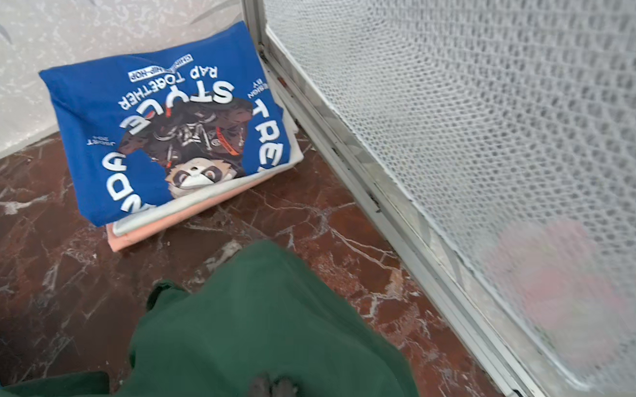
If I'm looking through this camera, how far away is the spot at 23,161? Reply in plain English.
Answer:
The camera sees the spot at 23,161 at a depth of 0.461 m.
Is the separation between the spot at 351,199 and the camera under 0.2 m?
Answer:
No.
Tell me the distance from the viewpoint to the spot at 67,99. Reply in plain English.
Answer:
The camera is separated from the spot at 67,99 by 0.373 m.
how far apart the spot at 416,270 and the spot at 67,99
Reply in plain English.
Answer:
In the real scene, the spot at 416,270 and the spot at 67,99 are separated by 0.483 m, point to point.
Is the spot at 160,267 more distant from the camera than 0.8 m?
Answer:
No.
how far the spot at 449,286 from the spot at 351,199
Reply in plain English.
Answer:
From the spot at 449,286 to the spot at 351,199 it is 0.154 m.
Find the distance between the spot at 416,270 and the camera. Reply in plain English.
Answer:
The spot at 416,270 appears at a camera distance of 0.428 m.
